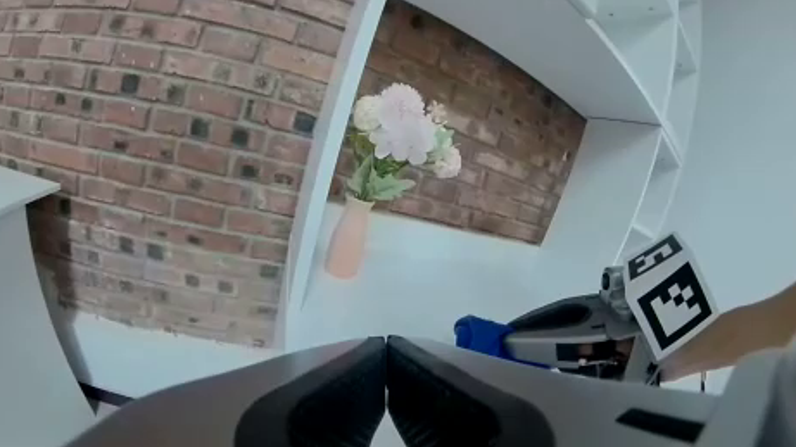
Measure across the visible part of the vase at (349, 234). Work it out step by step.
Actual span ≈ 12.5 cm
Opposite edges: (340, 276), (357, 200)
Span in the image = √((357 − 340)² + (276 − 200)²) = 78 px
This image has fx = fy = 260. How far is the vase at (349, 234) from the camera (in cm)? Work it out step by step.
Depth = focal length × actual span ÷ span in the image = 260 × 12.5 ÷ 78 = 41.7 cm
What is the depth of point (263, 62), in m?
0.448
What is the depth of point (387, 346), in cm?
9.9
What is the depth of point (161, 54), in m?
0.378
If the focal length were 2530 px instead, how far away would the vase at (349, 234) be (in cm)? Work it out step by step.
Depth = focal length × actual span ÷ span in the image = 2530 × 12.5 ÷ 78 = 405.4 cm
